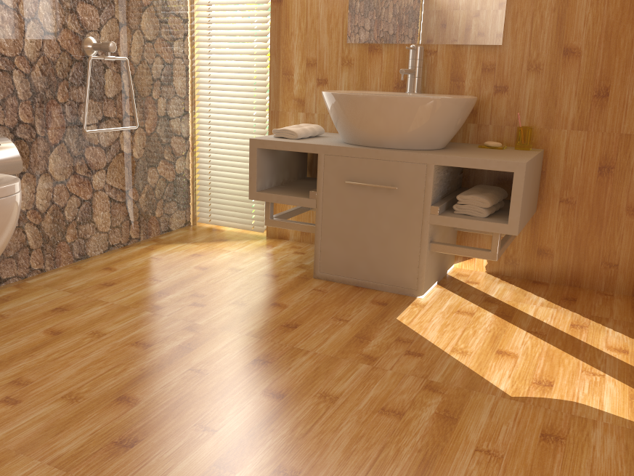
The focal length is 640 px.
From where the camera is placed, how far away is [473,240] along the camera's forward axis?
2932 millimetres

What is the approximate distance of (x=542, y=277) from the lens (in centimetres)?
283

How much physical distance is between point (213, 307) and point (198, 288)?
0.73ft

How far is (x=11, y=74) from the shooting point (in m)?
2.37

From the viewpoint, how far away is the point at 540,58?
265 cm

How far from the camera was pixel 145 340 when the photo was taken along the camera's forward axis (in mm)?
2066

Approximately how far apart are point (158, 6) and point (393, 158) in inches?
56.4

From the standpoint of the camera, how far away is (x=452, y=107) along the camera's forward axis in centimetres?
244

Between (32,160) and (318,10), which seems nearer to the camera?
(32,160)

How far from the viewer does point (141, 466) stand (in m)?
1.42

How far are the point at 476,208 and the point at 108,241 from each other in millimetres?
1656

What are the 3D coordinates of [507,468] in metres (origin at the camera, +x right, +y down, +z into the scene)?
(0.43, 0.52, 1.48)

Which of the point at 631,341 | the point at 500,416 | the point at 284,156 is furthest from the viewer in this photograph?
the point at 284,156

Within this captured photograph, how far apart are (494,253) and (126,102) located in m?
1.76

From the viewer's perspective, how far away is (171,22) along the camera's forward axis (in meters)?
3.15

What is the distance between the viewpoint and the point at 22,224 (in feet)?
8.25

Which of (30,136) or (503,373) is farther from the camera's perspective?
(30,136)

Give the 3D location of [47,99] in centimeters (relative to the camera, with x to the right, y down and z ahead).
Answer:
(-107, -55, 254)

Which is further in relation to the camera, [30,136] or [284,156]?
[284,156]

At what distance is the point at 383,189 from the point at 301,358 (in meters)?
0.84

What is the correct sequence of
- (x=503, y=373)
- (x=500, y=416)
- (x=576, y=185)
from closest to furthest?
(x=500, y=416)
(x=503, y=373)
(x=576, y=185)

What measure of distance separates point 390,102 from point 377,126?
0.12 metres

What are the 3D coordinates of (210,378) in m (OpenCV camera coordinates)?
(-0.30, 0.40, 1.83)
